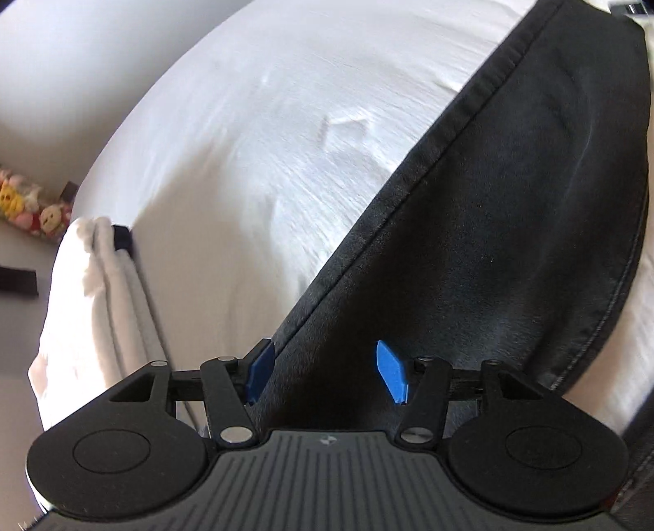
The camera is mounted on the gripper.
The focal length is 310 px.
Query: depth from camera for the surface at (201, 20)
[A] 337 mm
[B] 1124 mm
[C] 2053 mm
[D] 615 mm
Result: B
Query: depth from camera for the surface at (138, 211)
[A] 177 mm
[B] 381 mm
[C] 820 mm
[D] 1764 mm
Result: B
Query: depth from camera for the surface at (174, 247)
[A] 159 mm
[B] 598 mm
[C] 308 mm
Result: C
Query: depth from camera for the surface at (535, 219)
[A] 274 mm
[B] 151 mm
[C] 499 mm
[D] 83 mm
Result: B
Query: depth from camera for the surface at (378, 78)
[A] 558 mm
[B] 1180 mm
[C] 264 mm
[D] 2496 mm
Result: C
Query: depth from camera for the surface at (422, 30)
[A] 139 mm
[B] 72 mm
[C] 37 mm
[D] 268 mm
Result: D
